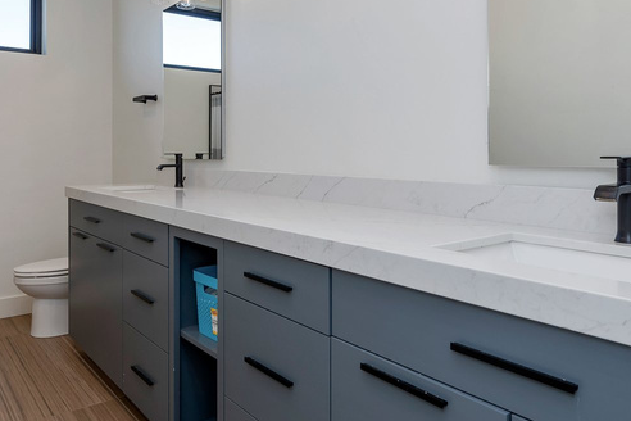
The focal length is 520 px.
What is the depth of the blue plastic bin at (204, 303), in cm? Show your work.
Edges: (206, 266), (212, 340)
True size ≈ 25.0 cm
Apparent size = √((212 − 206)² + (340 − 266)²) = 74 px
Distance = focal length × true size ÷ apparent size = 520 × 25.0 ÷ 74 = 175.7 cm
